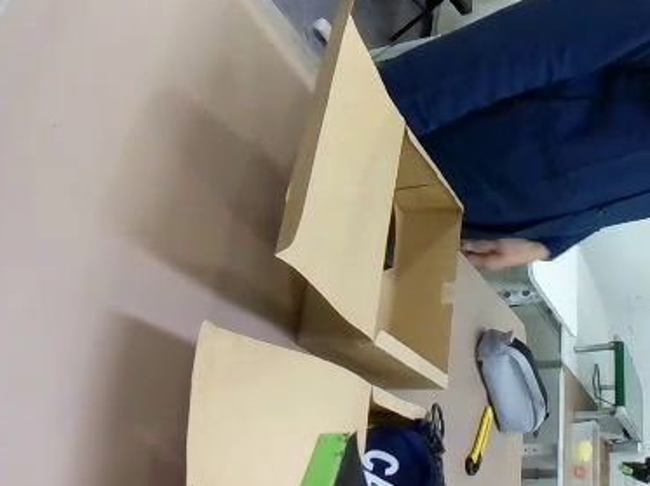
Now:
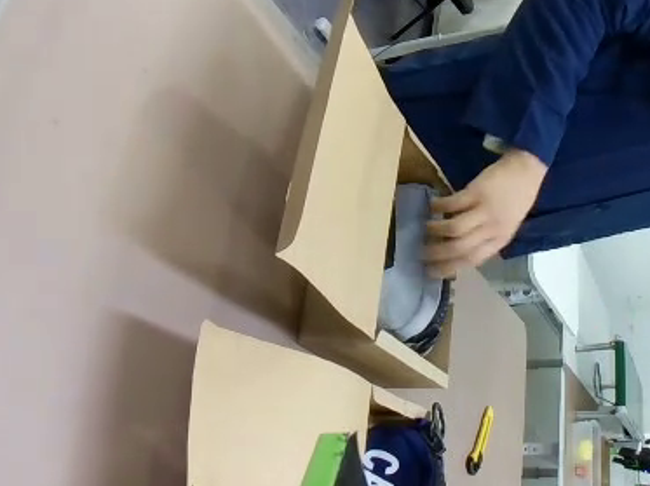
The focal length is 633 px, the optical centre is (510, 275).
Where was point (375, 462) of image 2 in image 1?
[375, 463]
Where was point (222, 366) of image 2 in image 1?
[221, 367]
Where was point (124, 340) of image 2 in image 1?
[124, 341]
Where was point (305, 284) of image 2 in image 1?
[305, 285]
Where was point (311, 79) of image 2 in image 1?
[310, 80]
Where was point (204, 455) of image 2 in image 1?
[204, 456]
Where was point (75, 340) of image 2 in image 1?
[75, 341]
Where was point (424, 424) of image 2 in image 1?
[423, 424]
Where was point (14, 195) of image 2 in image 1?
[14, 197]
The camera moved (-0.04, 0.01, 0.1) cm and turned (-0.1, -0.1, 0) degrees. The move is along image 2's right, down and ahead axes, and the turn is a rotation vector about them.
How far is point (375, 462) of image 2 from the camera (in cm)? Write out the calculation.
Match in image 1: (375, 463)
Lens distortion: too large to triangulate
Depth ≈ 61.7 cm
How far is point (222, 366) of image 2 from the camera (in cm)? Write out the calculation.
Match in image 1: (221, 367)
Lens distortion: too large to triangulate
Depth ≈ 38.0 cm
